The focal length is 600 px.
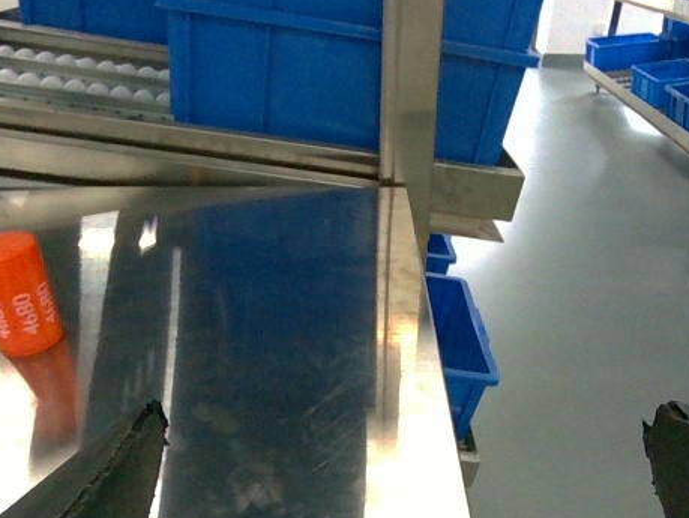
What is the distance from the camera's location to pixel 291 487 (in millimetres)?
344

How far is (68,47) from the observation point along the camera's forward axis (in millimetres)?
1163

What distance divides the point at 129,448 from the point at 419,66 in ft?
2.16

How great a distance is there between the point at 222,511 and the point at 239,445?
1.98 inches

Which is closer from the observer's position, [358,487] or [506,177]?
[358,487]

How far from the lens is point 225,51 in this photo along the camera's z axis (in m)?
0.78

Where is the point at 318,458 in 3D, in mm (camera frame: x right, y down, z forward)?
(-16, 122, 363)

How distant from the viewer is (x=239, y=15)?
75.0 centimetres

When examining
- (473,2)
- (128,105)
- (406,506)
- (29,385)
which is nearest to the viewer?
(406,506)

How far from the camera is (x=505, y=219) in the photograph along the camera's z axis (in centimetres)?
83.8

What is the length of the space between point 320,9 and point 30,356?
0.53m

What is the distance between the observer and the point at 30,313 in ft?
1.44

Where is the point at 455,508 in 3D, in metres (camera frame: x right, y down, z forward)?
(0.062, 0.140, 0.331)

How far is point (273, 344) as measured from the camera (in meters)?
0.47

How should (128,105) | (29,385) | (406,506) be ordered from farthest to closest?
(128,105)
(29,385)
(406,506)

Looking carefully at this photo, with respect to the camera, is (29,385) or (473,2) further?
(473,2)

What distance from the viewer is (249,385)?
0.42 m

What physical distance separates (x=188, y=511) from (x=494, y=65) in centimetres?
65.1

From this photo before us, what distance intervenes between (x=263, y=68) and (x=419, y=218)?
282 millimetres

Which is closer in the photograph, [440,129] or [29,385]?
[29,385]

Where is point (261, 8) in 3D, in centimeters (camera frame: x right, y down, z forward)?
(-10.2, -31.1, 75.3)

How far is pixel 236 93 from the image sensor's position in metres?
0.81

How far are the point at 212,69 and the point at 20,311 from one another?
0.47 m
